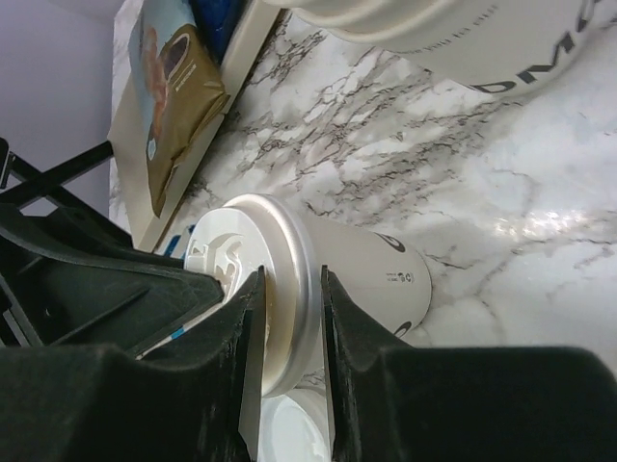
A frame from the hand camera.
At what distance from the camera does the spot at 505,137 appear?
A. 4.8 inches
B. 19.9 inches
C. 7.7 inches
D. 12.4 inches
C. 7.7 inches

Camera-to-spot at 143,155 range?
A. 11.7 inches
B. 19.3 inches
B. 19.3 inches

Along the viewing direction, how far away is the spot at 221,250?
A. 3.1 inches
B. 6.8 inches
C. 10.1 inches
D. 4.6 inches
B. 6.8 inches

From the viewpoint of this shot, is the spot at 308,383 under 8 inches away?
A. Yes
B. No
B. No

